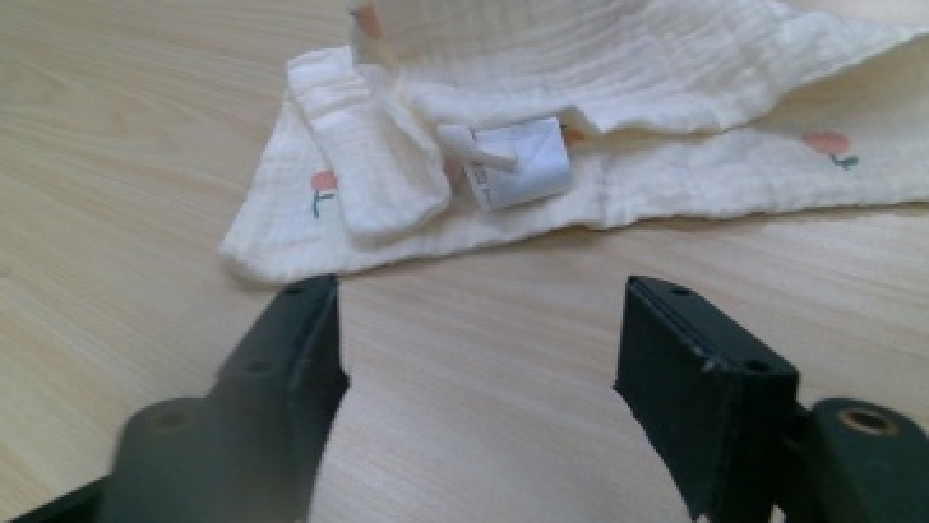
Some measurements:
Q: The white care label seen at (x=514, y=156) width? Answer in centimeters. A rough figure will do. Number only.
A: 3
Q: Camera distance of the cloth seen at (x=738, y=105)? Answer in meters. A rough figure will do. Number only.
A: 0.21
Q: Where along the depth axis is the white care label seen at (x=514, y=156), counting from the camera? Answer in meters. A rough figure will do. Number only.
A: 0.18
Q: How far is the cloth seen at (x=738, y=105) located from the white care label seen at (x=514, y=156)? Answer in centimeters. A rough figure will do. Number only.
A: 10
